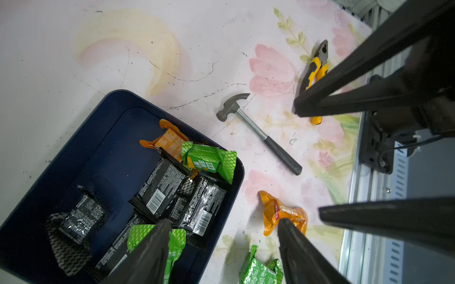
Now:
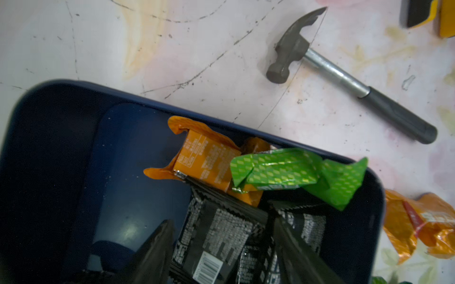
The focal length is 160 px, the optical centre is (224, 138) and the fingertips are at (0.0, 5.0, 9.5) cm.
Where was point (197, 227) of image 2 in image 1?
[157, 174]
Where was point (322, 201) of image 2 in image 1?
[223, 177]
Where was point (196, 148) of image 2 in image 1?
[169, 137]
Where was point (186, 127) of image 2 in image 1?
[167, 126]
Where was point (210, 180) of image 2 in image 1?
[172, 155]
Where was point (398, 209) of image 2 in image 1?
[272, 204]
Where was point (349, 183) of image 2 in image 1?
[229, 162]
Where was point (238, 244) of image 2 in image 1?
[175, 185]
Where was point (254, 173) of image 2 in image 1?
[192, 151]
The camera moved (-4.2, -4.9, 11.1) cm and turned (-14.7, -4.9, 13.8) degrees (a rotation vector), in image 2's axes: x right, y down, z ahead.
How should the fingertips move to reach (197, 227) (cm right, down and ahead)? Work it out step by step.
Match in image 1: (157, 174)
Lens distortion: small
With the camera's turn undone = (157, 174) rotated by (14.7, 4.9, -13.8) degrees = (179, 145)
Disparity in y = 145 − 227 = -82 px
Pixels from centre = 145 − 138 = 7 px
Depth = (focal length × move down − pixels from centre × move ahead) / disparity = (160 × (-4.9) − 7 × 11.1) / (-82) = (-784 − 77.7) / (-82) = -861.7 / (-82) = 10.5 cm
Right of the camera ≈ -1.8 cm
Down from the camera ≈ 5.5 cm
From the fingertips = (right, down, depth) − fingertips = (-1.8, 5.5, 10.5) − (0.0, 5.0, 9.5) = (-1.8, 0.5, 1.0) cm
If I closed now, would that point be between the fingertips? maybe
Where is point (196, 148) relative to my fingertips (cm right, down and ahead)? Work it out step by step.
Match in image 1: (169, 137)
Lens distortion: small
With the camera's turn undone = (169, 137) rotated by (14.7, 4.9, -13.8) degrees = (179, 108)
Disparity in y = 108 − 148 = -40 px
Pixels from centre = 108 − 138 = -30 px
Depth = (focal length × move down − pixels from centre × move ahead) / disparity = (160 × (-4.9) − (-30) × 11.1) / (-40) = (-784 − (-333)) / (-40) = -451 / (-40) = 11.3 cm
Right of the camera = (x − centre x) × depth / focal length = (196 − 224) × 11.3 / 160 = -2.0 cm
Down from the camera = (y − centre y) × depth / focal length = (148 − 138) × 11.3 / 160 = 0.7 cm
From the fingertips = (right, down, depth) − fingertips = (-2.0, 0.7, 11.3) − (0.0, 5.0, 9.5) = (-2.0, -4.3, 1.8) cm
If I closed now, would that point be between the fingertips? no
